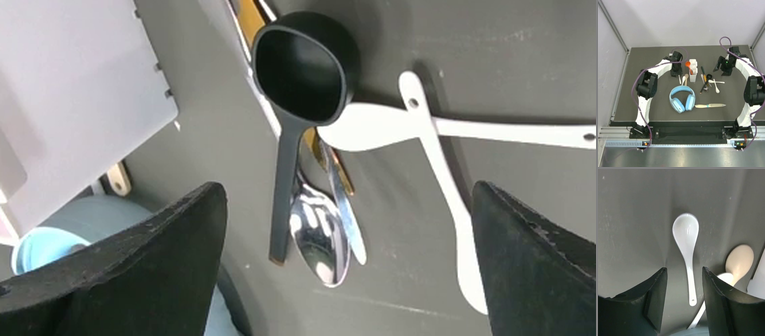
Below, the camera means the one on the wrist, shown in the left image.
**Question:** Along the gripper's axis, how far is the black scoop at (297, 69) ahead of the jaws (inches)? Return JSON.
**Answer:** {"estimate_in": 3.3}

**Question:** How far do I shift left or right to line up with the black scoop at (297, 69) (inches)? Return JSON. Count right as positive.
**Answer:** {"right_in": -0.9}

